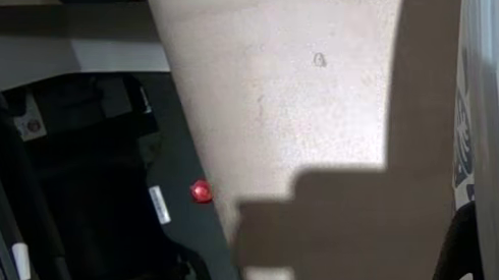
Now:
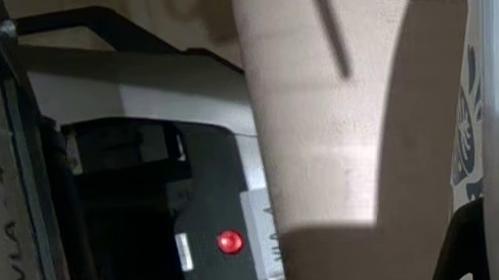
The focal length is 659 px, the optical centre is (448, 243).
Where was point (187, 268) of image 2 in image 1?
[165, 221]
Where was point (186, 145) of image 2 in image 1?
[149, 96]
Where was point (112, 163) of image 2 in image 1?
[76, 121]
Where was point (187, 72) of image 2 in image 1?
[139, 20]
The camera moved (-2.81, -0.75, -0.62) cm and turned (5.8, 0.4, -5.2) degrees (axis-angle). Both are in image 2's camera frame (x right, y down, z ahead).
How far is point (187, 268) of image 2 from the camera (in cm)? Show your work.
Match in image 1: (165, 221)
Lens distortion: small
With the camera's turn undone = (165, 221) rotated by (-5.8, -0.4, 5.2) degrees = (160, 262)
Shift in x = 160 - 187 = -27 px
Pixels from centre = 160 - 448 = -288 px
Depth = (focal length × move right - pixels from centre × move ahead) / shift = (659 × (-2.81) - (-288) × (-0.62)) / (-27) = (-1851.79 - 178.56) / (-27) = -2030.35 / (-27) = 75.2 cm
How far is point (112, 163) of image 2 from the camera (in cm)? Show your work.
Match in image 1: (76, 121)
Lens distortion: small
With the camera's turn undone = (76, 121) rotated by (-5.8, -0.4, 5.2) degrees = (85, 156)
Shift in x = 85 - 112 = -27 px
Pixels from centre = 85 - 448 = -363 px
Depth = (focal length × move right - pixels from centre × move ahead) / shift = (659 × (-2.81) - (-363) × (-0.62)) / (-27) = (-1851.79 - 225.06) / (-27) = -2076.85 / (-27) = 76.9 cm
